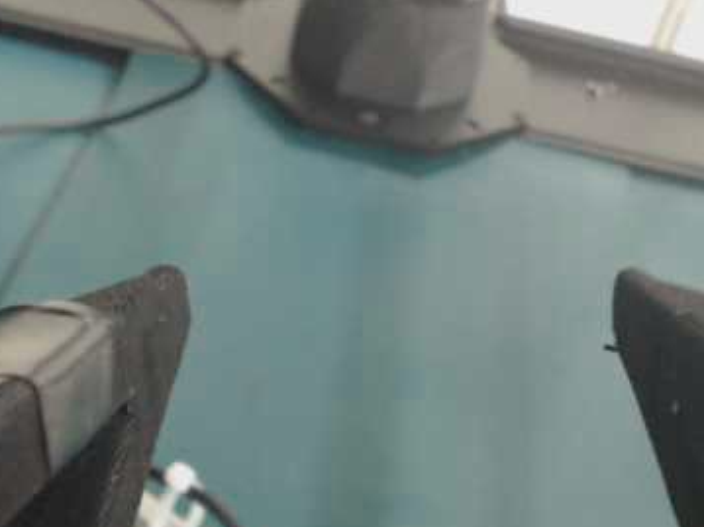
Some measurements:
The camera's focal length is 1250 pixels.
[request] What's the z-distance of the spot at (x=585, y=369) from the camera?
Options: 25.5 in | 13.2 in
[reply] 25.5 in
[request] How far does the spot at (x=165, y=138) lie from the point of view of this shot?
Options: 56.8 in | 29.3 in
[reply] 29.3 in
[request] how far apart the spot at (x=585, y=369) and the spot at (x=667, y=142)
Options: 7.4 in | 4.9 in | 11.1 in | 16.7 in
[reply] 11.1 in
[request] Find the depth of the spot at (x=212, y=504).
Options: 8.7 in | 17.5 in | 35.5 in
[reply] 17.5 in
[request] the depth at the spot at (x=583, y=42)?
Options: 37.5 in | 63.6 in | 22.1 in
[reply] 37.5 in
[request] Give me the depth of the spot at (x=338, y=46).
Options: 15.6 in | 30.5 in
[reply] 30.5 in
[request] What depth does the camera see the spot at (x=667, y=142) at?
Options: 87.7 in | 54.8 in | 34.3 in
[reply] 34.3 in
